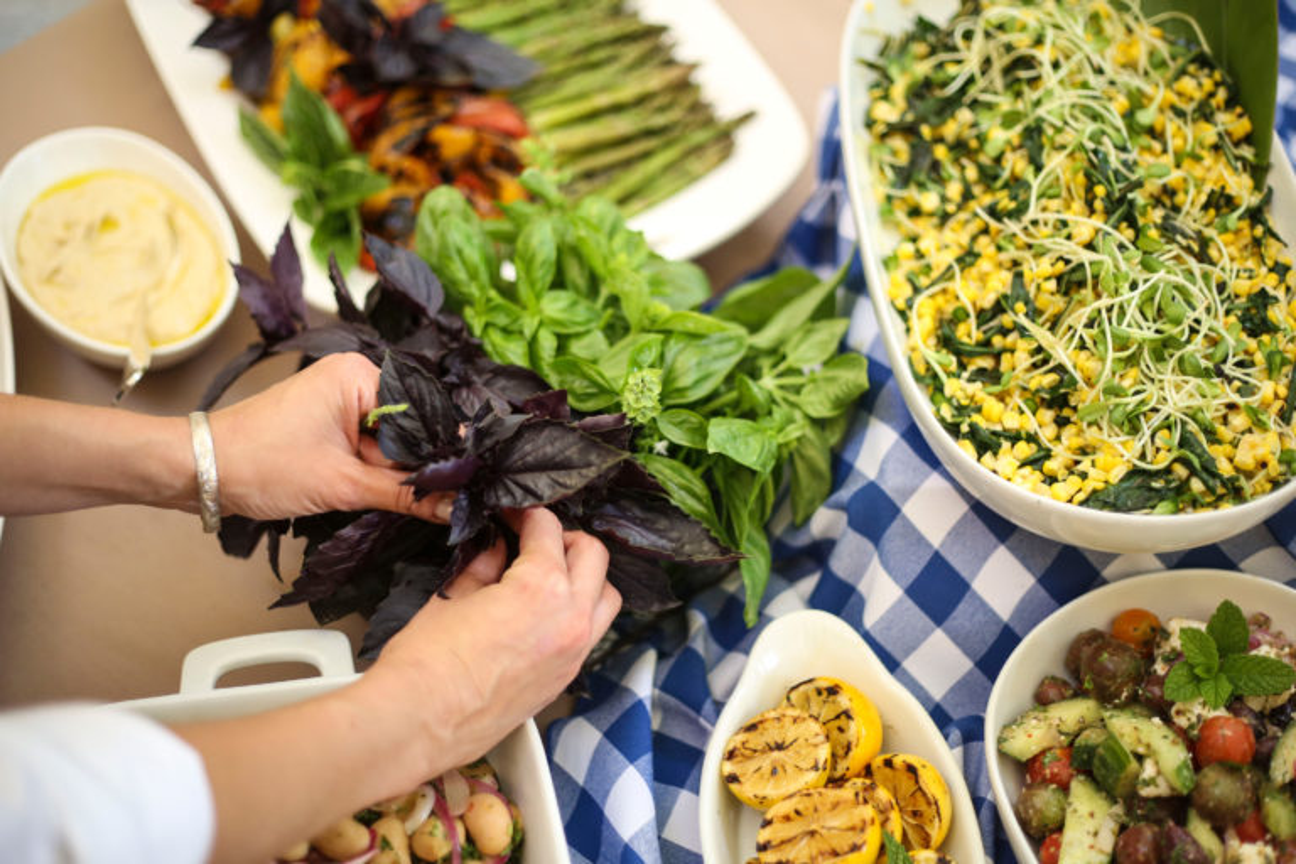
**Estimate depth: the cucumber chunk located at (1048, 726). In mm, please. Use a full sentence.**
Along the camera's viewing axis, the cucumber chunk located at (1048, 726) is 727mm out.

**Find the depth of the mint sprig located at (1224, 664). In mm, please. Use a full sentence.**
The depth of the mint sprig located at (1224, 664) is 696mm.

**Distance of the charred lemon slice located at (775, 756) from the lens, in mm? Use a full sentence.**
The z-distance from the camera to the charred lemon slice located at (775, 756) is 723mm.

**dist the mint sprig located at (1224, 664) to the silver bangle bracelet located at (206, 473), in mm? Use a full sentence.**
A string stretched from the mint sprig located at (1224, 664) to the silver bangle bracelet located at (206, 473) would measure 490mm.

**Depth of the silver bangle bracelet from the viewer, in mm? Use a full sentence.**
The depth of the silver bangle bracelet is 702mm.

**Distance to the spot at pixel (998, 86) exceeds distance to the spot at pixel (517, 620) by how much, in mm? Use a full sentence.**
Along the optical axis, the spot at pixel (998, 86) is offset behind the spot at pixel (517, 620) by 211mm.

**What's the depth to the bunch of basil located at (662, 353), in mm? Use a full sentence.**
The picture puts the bunch of basil located at (662, 353) at a depth of 791mm.

